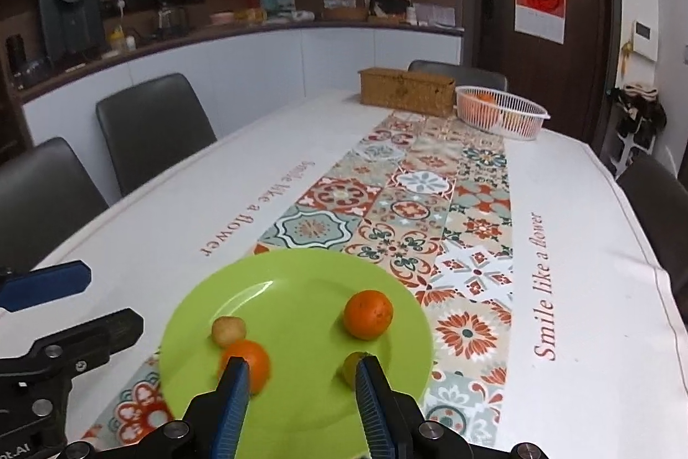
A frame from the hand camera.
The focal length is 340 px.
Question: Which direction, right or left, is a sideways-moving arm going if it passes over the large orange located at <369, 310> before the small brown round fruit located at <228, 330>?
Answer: Left.

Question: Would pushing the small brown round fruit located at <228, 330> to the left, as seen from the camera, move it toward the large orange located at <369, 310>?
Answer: No.

